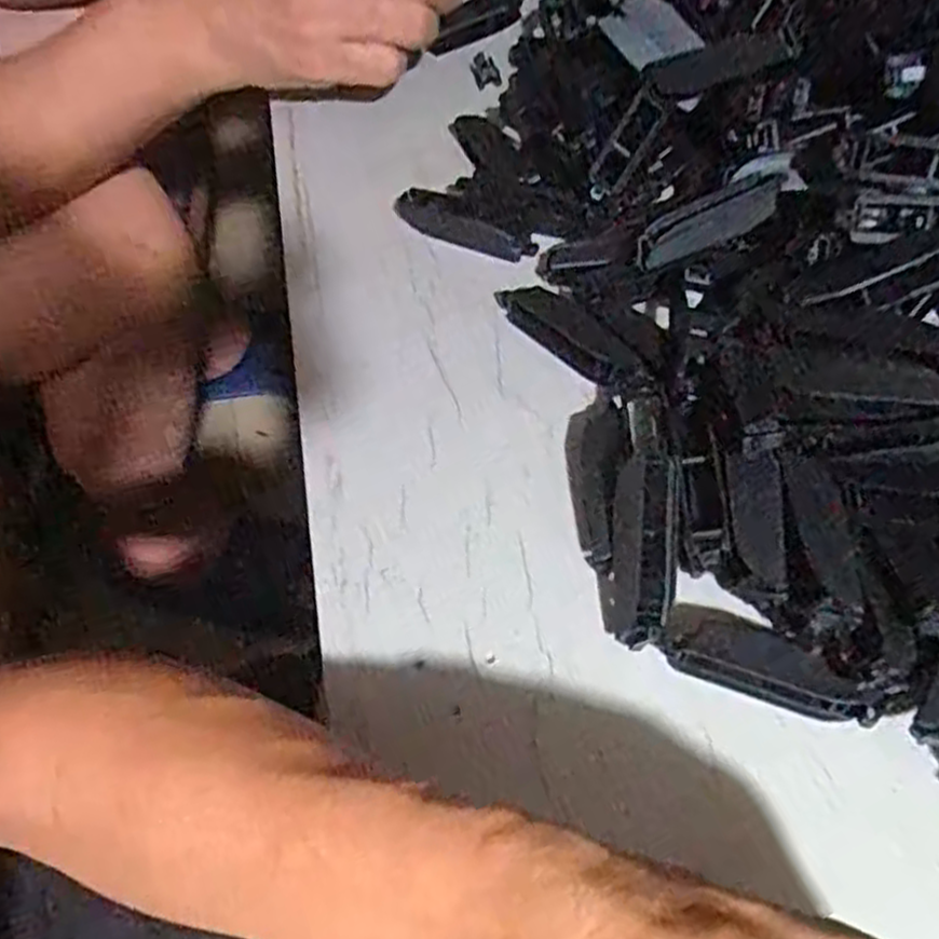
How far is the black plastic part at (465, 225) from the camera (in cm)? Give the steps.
Endpoints: (395, 200), (538, 247)
True size ~ 7.7 cm
Size in pixels = sqrt((538 - 395)**2 + (247 - 200)**2) = 151 px
Focal length ~ 840 px
Depth = focal length * true size / size in pixels = 840 * 7.7 / 151 = 42.8 cm
